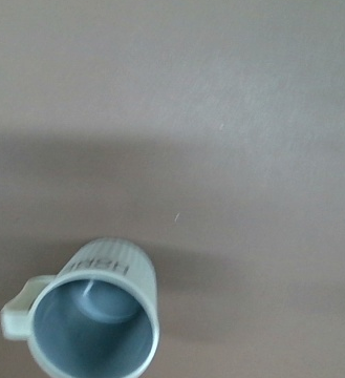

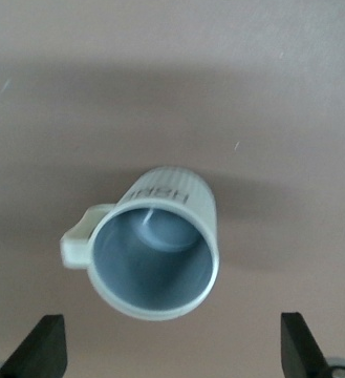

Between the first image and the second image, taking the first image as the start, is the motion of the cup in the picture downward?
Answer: No
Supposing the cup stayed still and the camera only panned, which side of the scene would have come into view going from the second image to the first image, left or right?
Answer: Right
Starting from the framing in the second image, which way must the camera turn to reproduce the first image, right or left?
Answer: Right
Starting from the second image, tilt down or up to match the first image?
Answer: Up
